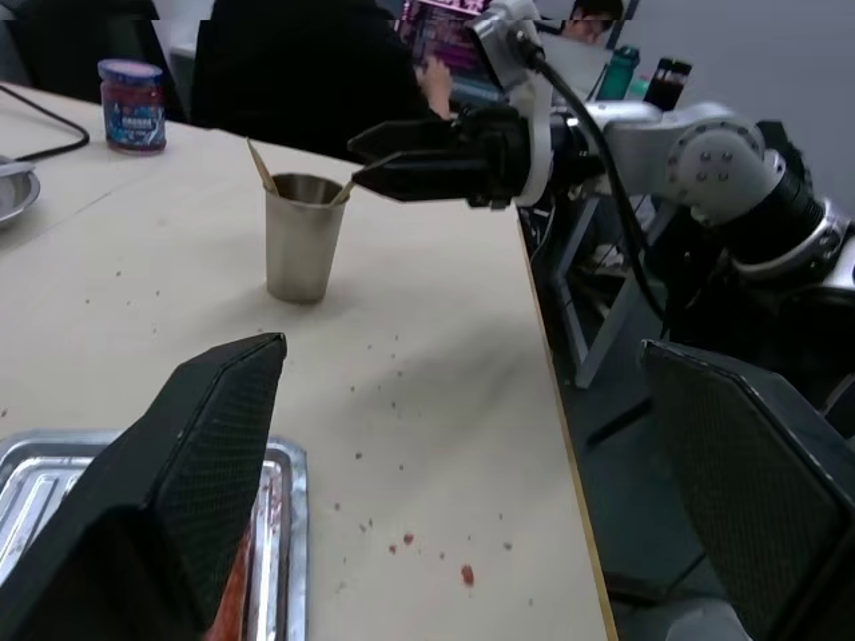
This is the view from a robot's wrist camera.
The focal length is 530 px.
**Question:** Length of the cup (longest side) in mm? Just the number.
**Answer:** 95

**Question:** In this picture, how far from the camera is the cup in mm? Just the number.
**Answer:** 369

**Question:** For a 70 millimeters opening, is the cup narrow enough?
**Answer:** yes

